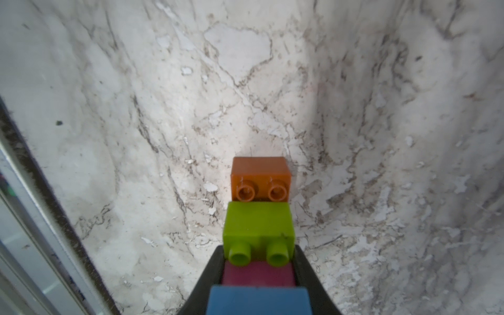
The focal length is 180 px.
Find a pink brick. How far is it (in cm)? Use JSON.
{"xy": [258, 273], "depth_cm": 7.3}
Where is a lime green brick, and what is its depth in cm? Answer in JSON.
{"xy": [258, 234], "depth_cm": 7.2}
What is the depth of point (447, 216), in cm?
13.5
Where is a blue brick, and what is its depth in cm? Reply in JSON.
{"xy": [231, 300], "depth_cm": 5.5}
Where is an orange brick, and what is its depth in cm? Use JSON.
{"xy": [261, 176], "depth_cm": 8.5}
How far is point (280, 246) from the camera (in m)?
0.072
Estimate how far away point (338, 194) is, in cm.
12.2
